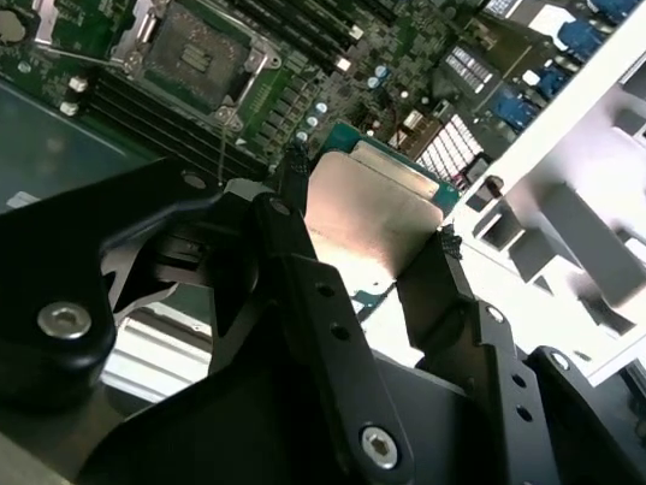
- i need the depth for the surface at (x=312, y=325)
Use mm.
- 76 mm.
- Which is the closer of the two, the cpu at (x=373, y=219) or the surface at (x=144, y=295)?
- The surface at (x=144, y=295).
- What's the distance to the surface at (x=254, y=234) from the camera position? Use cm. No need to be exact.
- 10 cm.
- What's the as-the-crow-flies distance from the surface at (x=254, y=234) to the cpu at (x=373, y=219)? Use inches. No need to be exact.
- 2 in.
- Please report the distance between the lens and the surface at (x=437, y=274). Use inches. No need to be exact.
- 5 in.
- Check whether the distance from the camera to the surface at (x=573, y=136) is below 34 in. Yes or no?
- Yes.
